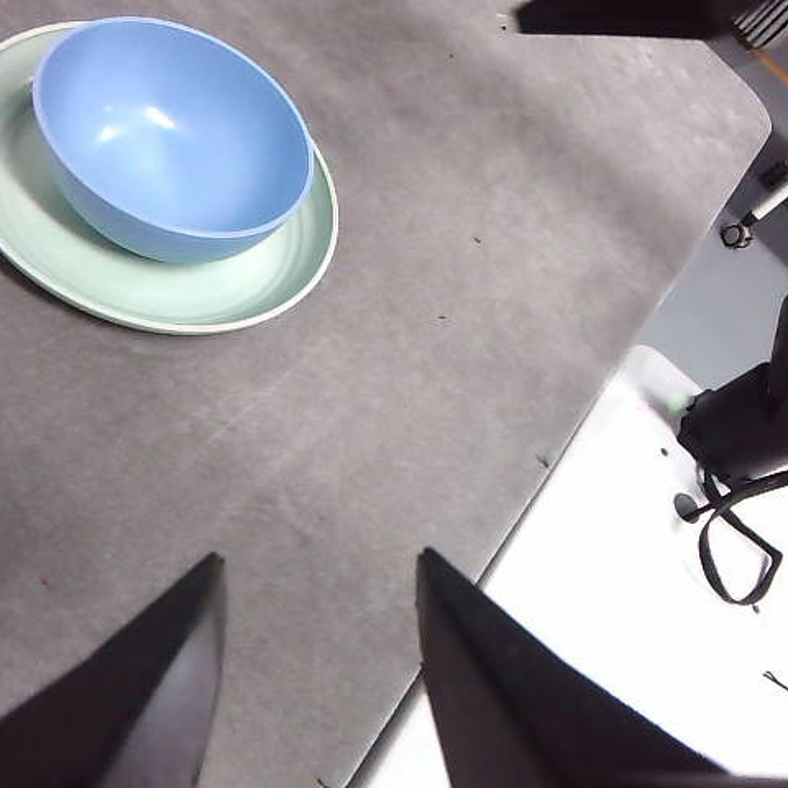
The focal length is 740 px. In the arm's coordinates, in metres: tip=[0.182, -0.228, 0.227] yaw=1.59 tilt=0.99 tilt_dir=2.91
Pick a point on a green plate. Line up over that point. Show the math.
Green plate: at (265, 288)
Where the gripper would land: (136, 754)
Error right in the image ≈ 0.035 m
Error up in the image ≈ 0.228 m
Image right, in the arm's axes = (cos(yaw), sin(yaw)) = (cos(1.59), sin(1.59)) = (-0.019, 1.000)
Image up, in the arm's axes = (-sin(yaw), cos(yaw)) = (-1.000, -0.019)
Move = error right × image right + error up × image up = 0.035 × (-0.019, 1.000) + 0.228 × (-1.000, -0.019) = (-0.229, 0.031) m
Goal = tip + move = (0.182, -0.228) + (-0.229, 0.031) = (-0.047, -0.197) m
Distance to move = √((-0.229)² + 0.031²) = 0.231 m
Lined up already (within 0.02 m)? 0.231 ≥ 0.02, so no
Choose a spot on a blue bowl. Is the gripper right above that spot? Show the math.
Blue bowl: at (173, 135)
Where the gripper would land: (136, 754)
Error right in the image ≈ -0.026 m (measured in the arm's xy plane; from this camera angle, the point appears right of the landing spot)
Error up in the image ≈ 0.313 m
Image right, in the arm's axes = (cos(yaw), sin(yaw)) = (cos(1.59), sin(1.59)) = (-0.019, 1.000)
Image up, in the arm's axes = (-sin(yaw), cos(yaw)) = (-1.000, -0.019)
Move = error right × image right + error up × image up = -0.026 × (-0.019, 1.000) + 0.313 × (-1.000, -0.019) = (-0.313, -0.032) m
Goal = tip + move = (0.182, -0.228) + (-0.313, -0.032) = (-0.131, -0.260) m
Distance to move = √((-0.313)² + (-0.032)²) = 0.315 m
Lined up (within 0.02 m)? 0.315 ≥ 0.02, so no
